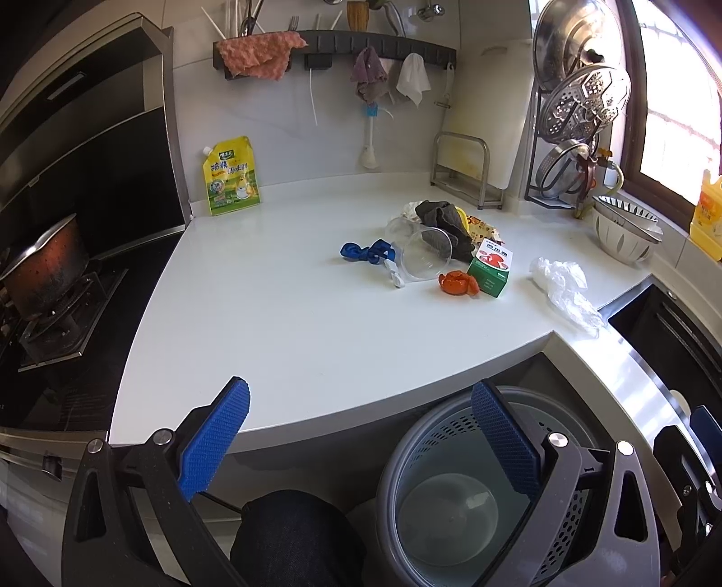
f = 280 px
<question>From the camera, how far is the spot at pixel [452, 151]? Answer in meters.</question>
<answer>Approx. 0.619 meters.</answer>
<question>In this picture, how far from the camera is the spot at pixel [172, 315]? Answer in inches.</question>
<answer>Approx. 11.5 inches.</answer>
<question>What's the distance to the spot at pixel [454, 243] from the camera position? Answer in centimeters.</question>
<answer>Approx. 33.5 centimeters.</answer>
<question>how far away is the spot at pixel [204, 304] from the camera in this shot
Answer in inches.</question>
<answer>Approx. 12.2 inches.</answer>
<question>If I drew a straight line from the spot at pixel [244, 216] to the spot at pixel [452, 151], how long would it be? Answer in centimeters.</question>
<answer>Approx. 54.2 centimeters.</answer>
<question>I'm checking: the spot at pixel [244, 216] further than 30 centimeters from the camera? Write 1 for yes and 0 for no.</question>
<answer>1</answer>
